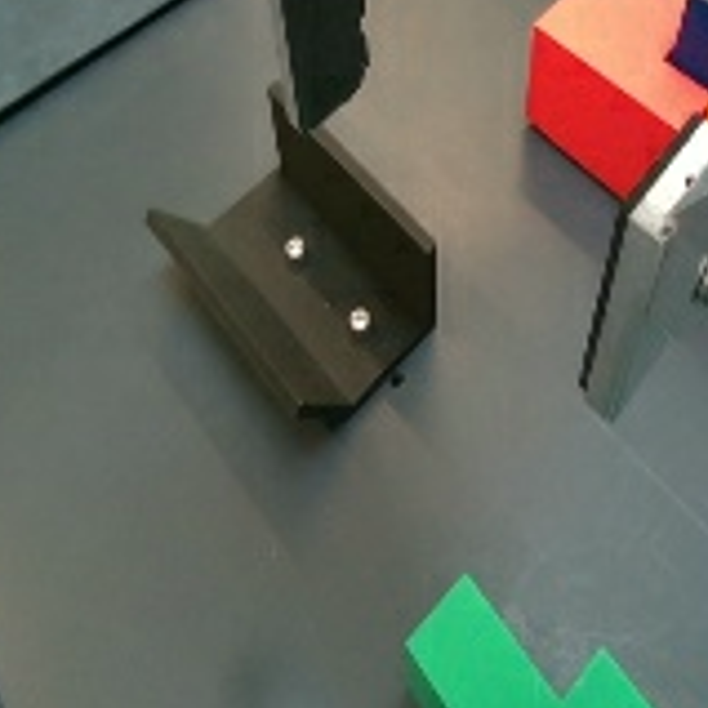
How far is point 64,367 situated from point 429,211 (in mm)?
202

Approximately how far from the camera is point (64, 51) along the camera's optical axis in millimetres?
461

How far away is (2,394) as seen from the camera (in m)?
0.362

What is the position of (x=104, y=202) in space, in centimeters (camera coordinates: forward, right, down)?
(41.4, -14.2, -6.5)

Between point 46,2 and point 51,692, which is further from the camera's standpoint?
point 46,2

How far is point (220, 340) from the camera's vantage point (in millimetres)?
365

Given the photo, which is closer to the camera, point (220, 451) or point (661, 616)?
point (661, 616)

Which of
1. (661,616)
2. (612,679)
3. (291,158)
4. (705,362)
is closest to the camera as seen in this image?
(612,679)

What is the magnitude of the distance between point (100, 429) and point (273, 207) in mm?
126

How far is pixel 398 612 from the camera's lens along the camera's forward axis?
0.295 m

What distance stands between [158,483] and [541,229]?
0.729ft

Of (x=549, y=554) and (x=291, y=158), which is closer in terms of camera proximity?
(x=549, y=554)

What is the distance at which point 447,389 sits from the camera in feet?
1.117

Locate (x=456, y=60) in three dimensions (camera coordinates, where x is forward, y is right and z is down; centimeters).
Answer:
(44.5, 6.7, -14.3)

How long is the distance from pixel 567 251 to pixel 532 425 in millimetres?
86

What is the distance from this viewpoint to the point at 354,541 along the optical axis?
31.1 cm

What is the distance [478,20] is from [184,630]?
34.0cm

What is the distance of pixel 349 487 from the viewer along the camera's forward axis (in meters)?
0.323

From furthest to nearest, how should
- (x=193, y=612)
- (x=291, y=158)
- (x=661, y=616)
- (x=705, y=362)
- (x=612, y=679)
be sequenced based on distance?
(x=291, y=158) > (x=705, y=362) > (x=193, y=612) > (x=661, y=616) > (x=612, y=679)

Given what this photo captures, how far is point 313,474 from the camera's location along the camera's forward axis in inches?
12.89

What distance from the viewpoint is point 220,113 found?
1.441 feet

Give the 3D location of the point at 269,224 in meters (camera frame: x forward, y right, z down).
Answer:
(0.387, -0.046, -0.053)

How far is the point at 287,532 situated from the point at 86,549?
0.294ft
